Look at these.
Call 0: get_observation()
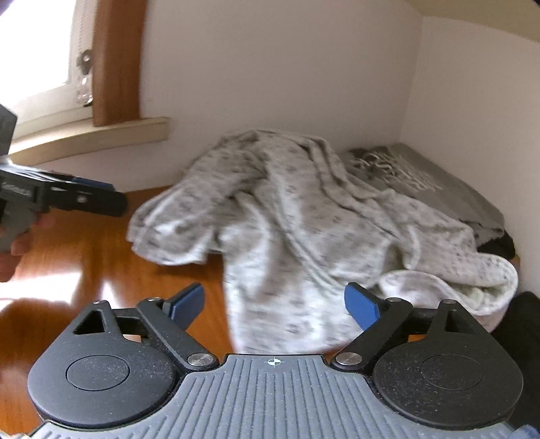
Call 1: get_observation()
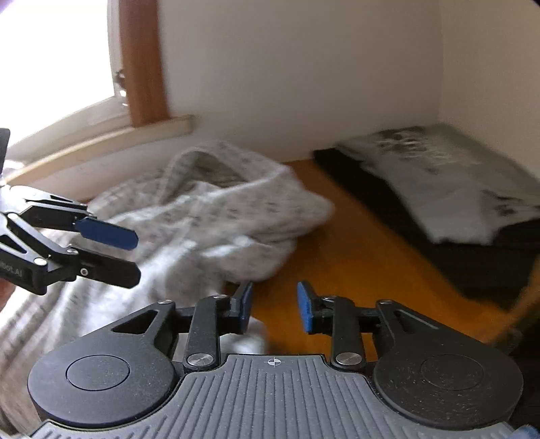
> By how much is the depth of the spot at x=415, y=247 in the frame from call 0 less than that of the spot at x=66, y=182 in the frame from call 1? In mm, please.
205 mm
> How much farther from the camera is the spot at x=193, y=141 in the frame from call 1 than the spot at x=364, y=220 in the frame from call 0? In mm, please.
141 mm
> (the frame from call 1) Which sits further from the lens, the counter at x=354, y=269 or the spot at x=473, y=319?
the counter at x=354, y=269
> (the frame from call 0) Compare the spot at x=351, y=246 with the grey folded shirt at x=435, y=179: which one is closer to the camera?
the spot at x=351, y=246
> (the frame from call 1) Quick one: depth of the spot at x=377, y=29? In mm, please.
approximately 361 mm
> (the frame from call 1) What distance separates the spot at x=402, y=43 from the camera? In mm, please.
approximately 377 mm
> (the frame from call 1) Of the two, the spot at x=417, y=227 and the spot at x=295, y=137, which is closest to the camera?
the spot at x=417, y=227
